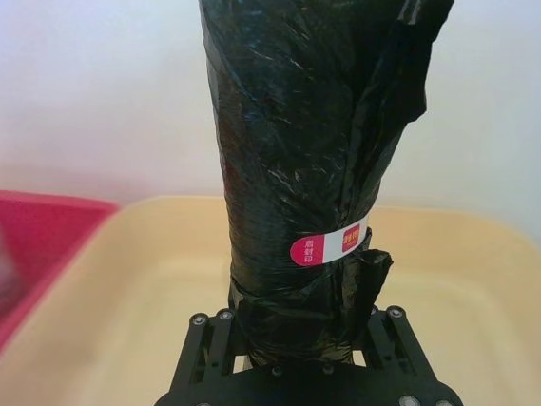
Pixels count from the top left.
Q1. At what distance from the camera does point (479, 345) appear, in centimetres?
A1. 30.8

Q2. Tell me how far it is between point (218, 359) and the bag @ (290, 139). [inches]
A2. 3.2

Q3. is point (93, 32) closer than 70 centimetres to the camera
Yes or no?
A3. yes

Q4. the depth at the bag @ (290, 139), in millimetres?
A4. 84

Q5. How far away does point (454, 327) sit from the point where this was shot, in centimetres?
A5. 32.3

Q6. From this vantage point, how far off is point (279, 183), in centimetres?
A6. 9.0

